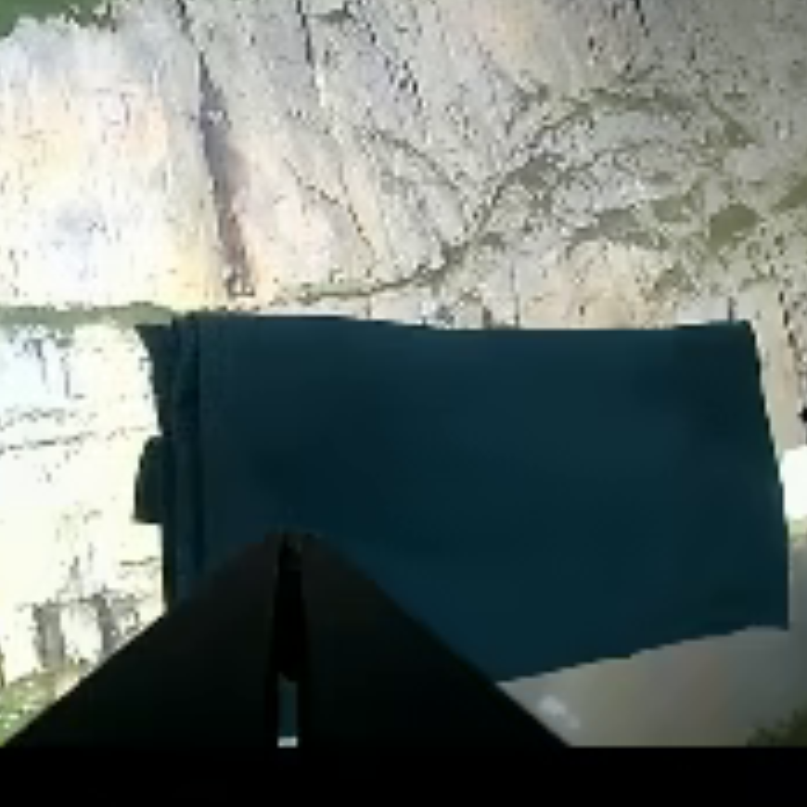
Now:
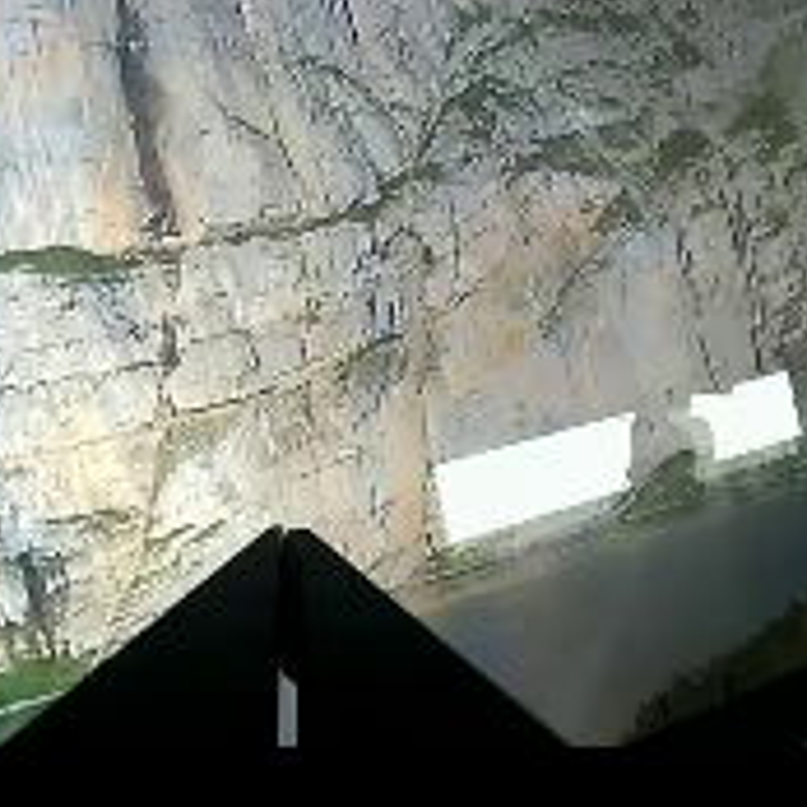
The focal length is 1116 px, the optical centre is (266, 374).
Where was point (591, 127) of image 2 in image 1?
[646, 201]
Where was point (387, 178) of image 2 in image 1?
[451, 245]
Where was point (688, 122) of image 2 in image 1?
[738, 199]
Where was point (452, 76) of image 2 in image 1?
[512, 151]
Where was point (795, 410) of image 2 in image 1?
out of view
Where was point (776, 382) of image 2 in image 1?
out of view
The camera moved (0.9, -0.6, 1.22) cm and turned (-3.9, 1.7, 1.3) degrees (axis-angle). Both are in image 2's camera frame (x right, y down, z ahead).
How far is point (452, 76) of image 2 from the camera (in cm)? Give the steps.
Same point in image 1: (512, 151)
Lens distortion: small
Without the rotation = (512, 151) rotated by (3.9, -1.7, -1.3) degrees = (475, 67)
Shift in x = 475 - 452 = 23 px
Pixels from centre = 475 - 266 = 209 px
Depth = (focal length * move right - pixels from centre * move ahead) / shift = (1116 * 0.9 - 209 * 1.22) / 23 = (1004.4 - 254.98) / 23 = 749.42 / 23 = 32.6 cm
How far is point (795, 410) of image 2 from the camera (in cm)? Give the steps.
Same point in image 1: out of view, so can't triangulate
Depth by eye ~ 36.9 cm
